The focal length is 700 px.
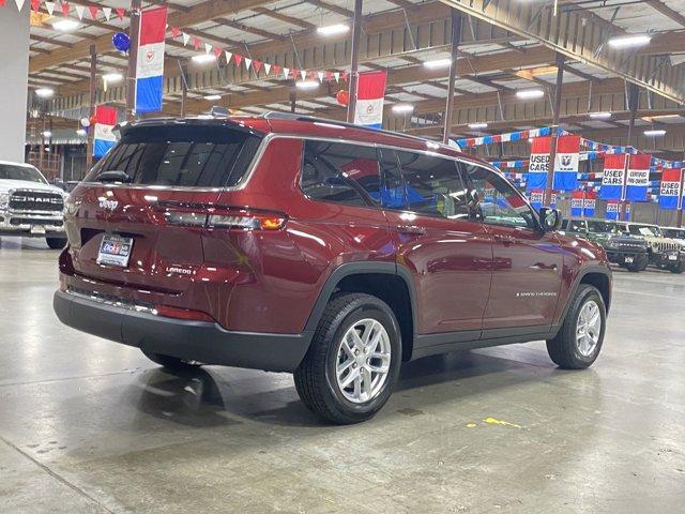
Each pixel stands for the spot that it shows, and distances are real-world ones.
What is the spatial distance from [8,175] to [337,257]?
12.4 m

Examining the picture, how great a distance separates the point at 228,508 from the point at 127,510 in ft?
1.34

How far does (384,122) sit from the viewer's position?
3388cm

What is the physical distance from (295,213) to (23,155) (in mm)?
15935

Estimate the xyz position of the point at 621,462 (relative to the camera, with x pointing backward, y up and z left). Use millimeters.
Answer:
(-3908, -1141, -1553)

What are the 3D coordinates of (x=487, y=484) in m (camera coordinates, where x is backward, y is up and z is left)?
(-3.43, -1.11, -0.71)

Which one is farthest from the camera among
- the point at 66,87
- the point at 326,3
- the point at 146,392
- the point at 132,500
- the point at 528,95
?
the point at 66,87

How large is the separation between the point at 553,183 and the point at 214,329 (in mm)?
20824

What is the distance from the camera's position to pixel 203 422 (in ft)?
13.4

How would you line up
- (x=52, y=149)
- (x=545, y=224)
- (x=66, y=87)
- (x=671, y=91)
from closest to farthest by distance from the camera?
(x=545, y=224) < (x=671, y=91) < (x=66, y=87) < (x=52, y=149)

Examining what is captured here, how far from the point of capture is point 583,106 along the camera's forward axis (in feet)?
84.9

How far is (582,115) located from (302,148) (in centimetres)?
2439

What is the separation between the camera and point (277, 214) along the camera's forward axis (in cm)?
374

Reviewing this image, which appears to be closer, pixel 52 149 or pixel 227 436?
pixel 227 436

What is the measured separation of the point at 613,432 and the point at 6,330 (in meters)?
5.04

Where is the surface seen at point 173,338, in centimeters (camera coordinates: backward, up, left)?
(-367, -43, 88)

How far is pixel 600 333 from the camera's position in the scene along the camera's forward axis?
657 cm

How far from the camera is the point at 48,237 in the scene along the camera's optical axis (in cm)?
1453

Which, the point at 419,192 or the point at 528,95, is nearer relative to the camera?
the point at 419,192

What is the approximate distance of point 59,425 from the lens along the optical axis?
3850 millimetres

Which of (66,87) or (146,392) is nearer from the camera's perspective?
(146,392)

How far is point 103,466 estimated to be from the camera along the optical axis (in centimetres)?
331

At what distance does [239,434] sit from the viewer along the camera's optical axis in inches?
155
